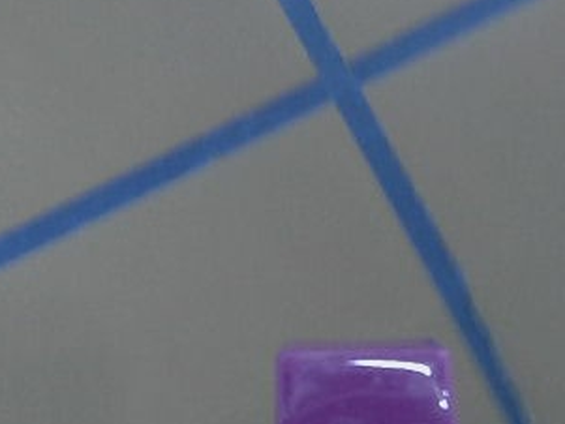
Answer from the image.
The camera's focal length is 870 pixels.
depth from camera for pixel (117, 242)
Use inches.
roughly 13.0 inches
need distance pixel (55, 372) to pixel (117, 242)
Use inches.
roughly 2.1 inches
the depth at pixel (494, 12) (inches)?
roughly 14.1 inches
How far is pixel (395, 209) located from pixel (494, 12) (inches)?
roughly 3.7 inches
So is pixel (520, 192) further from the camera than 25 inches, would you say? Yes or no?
no
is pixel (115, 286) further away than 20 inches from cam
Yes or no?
no
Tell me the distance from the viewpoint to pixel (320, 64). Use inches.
roughly 13.9 inches
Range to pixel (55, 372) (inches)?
roughly 12.4 inches
